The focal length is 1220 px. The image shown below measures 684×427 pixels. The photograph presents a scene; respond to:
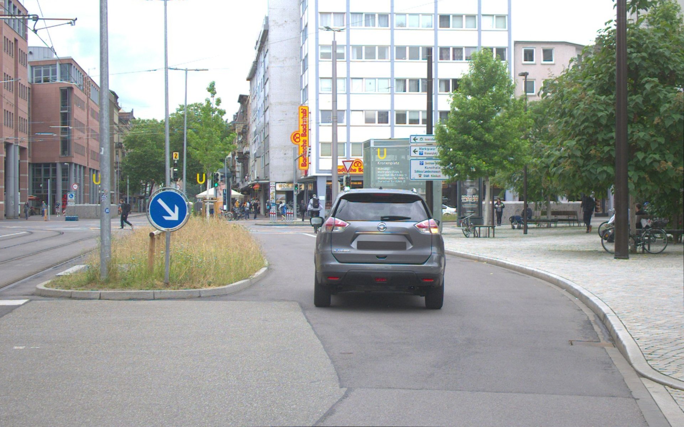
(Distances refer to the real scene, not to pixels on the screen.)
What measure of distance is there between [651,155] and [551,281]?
8.93m

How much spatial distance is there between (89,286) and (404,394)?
419 inches

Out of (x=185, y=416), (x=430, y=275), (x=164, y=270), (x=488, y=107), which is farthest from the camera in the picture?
(x=488, y=107)

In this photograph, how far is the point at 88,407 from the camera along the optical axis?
870 centimetres

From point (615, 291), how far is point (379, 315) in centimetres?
537

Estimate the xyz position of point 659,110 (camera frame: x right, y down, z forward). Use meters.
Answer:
(8.36, -2.56, 31.89)

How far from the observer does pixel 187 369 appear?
10768 millimetres

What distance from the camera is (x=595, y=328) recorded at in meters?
15.4

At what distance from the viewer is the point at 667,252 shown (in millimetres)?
32468

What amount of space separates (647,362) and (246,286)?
9427 mm

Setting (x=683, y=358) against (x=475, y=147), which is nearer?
(x=683, y=358)

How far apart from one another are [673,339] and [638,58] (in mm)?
19888

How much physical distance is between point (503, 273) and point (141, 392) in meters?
17.2

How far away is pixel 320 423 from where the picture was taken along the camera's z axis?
812 centimetres

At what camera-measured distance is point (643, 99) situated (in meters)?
31.8

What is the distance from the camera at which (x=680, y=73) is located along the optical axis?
31660mm

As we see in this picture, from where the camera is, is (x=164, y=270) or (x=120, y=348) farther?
(x=164, y=270)

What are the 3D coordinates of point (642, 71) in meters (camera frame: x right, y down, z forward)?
(8.28, -3.75, 33.40)

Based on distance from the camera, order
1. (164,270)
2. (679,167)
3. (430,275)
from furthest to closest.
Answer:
(679,167) > (164,270) > (430,275)

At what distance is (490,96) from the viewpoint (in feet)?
165

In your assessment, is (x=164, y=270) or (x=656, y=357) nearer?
(x=656, y=357)

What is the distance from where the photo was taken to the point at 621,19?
3270cm

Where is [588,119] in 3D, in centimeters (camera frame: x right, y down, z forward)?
(651, -233, 3192)
